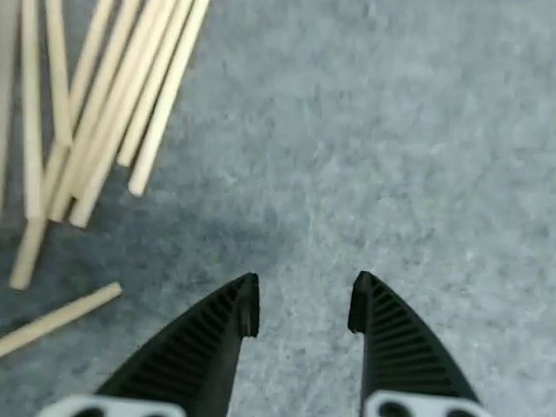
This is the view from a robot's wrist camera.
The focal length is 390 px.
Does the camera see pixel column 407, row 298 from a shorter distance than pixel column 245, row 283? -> No
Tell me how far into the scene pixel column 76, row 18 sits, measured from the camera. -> 6.4 inches
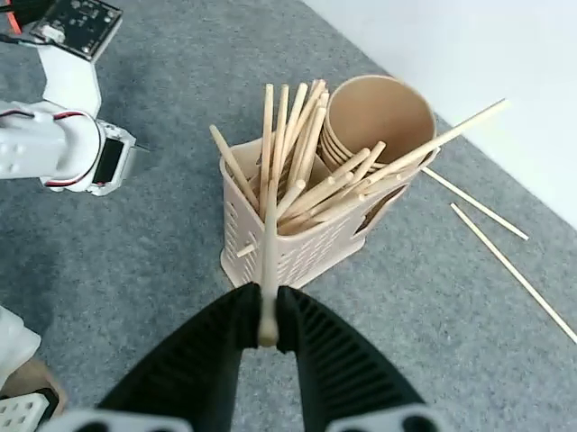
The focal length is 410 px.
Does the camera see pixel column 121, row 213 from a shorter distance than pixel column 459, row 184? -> Yes
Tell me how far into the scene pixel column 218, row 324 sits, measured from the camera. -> 4.1 inches
